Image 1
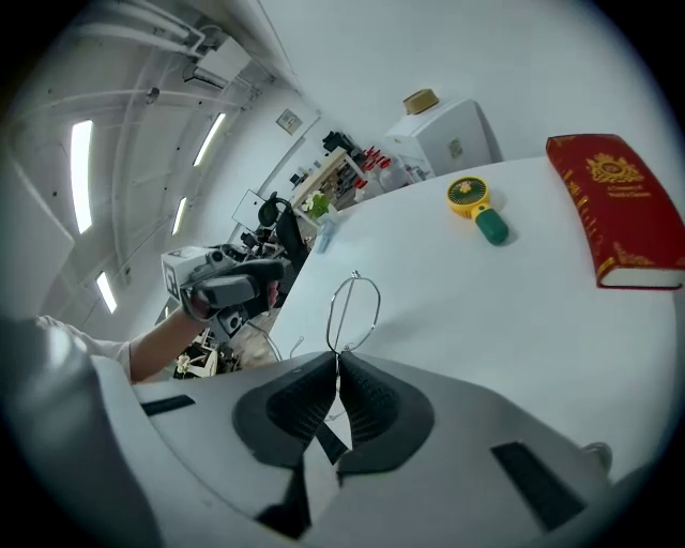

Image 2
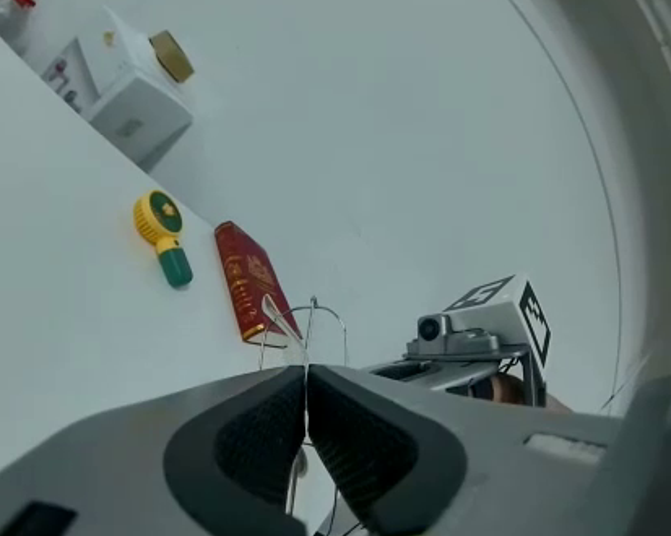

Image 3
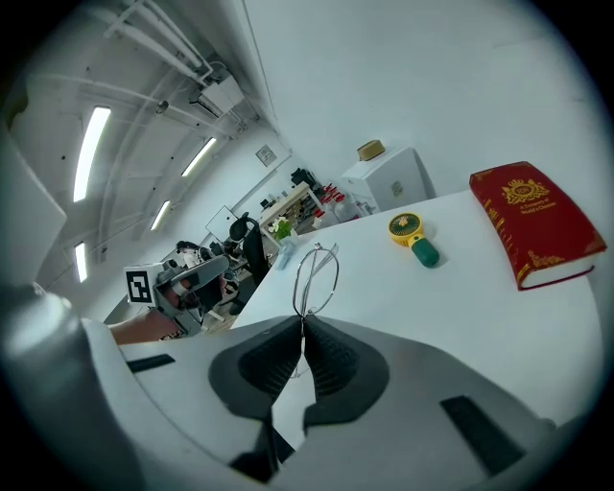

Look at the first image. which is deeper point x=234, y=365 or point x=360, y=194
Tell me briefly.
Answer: Point x=234, y=365 is the more distant one.
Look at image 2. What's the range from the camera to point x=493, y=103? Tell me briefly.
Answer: I'd say 0.67m.
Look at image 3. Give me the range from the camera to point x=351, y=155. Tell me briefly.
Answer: It's roughly 1.13m from the lens.
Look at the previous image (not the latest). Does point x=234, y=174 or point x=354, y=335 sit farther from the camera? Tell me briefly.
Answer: My answer is point x=354, y=335.
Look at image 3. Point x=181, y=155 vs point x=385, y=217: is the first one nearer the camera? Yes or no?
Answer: No.
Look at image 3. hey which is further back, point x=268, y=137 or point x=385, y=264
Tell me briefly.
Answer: That would be point x=268, y=137.
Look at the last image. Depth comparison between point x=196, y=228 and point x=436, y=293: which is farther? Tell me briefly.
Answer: The more distant is point x=196, y=228.
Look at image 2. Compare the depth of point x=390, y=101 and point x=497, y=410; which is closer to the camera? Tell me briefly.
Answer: The closer one is point x=497, y=410.
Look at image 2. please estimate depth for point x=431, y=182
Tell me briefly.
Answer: About 0.71m.
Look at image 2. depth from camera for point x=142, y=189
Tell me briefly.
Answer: About 0.32m.
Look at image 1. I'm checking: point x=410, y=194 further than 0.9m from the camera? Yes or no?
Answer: No.
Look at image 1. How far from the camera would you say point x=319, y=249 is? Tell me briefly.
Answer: Approximately 0.60m.
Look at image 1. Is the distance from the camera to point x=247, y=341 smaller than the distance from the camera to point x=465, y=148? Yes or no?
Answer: No.
